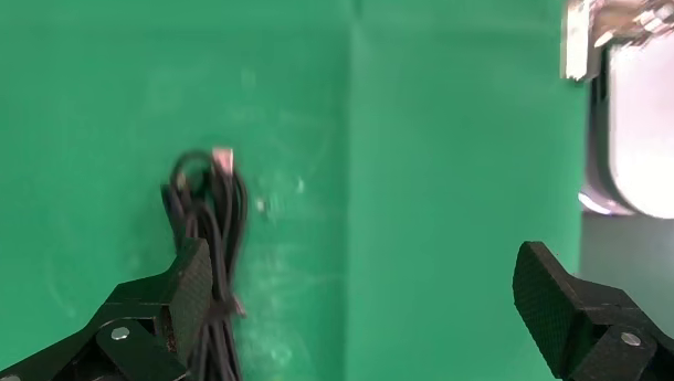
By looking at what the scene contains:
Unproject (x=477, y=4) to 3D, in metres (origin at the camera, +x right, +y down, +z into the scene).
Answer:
(0.086, -0.112, 0.300)

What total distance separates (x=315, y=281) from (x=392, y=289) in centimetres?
4.7

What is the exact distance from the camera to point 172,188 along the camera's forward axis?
11.17 inches

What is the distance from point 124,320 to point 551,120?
0.901ft

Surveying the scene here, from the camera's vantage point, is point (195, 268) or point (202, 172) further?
point (202, 172)

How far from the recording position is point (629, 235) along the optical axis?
0.310 meters

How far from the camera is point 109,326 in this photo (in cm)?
10.6

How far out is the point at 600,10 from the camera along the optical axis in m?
0.300

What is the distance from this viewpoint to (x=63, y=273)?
0.926 ft

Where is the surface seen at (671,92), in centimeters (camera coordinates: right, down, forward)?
(21.0, -6.2, 30.5)

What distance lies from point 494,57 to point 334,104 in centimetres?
10.2

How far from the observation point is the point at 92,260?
0.930 ft

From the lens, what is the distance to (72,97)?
0.938 feet

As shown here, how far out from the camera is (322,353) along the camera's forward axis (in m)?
0.288

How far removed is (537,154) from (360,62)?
0.402 ft

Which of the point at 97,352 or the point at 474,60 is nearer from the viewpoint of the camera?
the point at 97,352

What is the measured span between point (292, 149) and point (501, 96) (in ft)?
0.432

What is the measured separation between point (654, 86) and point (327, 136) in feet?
0.681

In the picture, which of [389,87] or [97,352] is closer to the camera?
[97,352]

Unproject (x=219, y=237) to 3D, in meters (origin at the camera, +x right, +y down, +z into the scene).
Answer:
(-0.069, 0.028, 0.280)

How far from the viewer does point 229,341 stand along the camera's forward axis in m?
0.277
